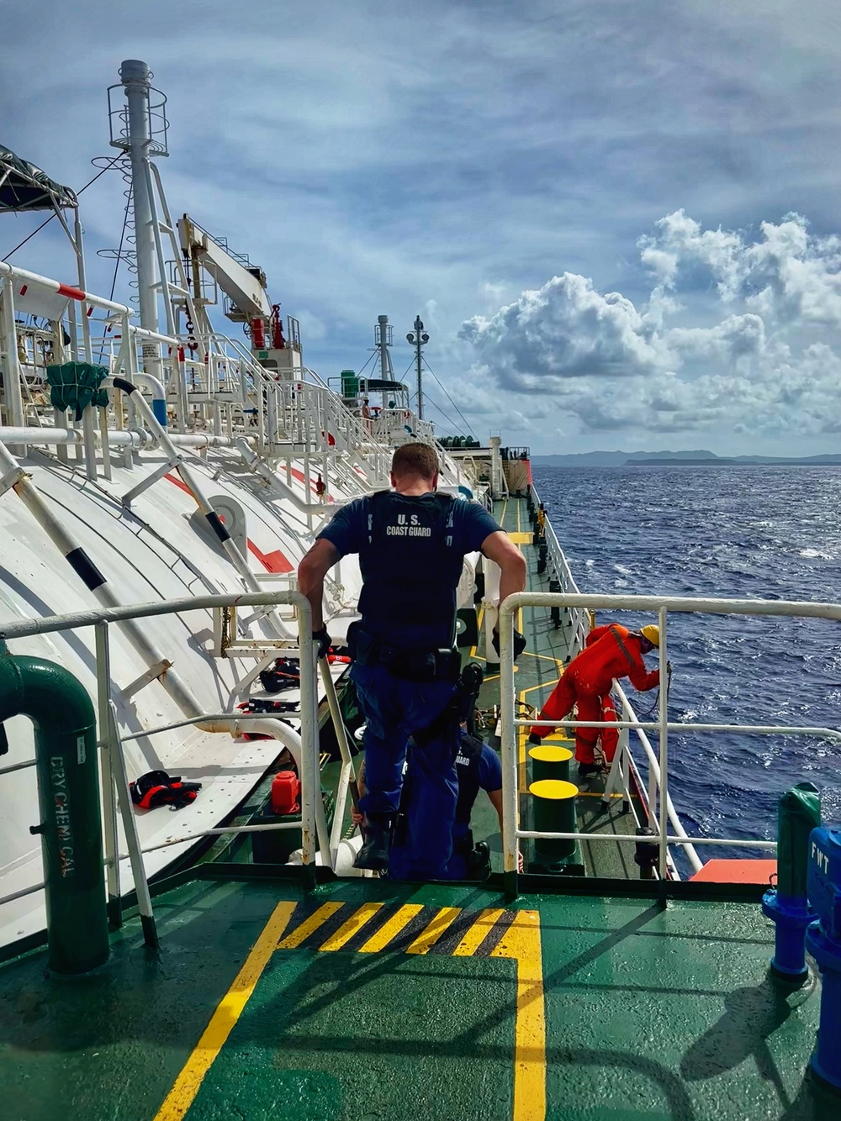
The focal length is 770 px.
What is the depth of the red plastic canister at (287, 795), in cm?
541.8
